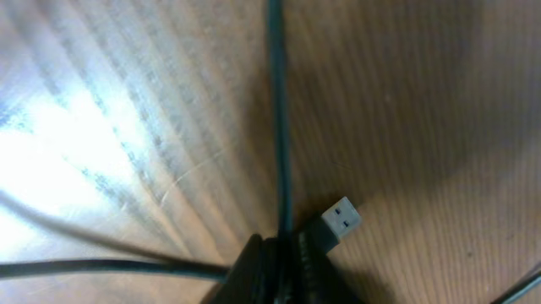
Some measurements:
* **width (the grey connector) (cm):** 1.3
* **distance from camera to the grey connector (cm):** 11.3
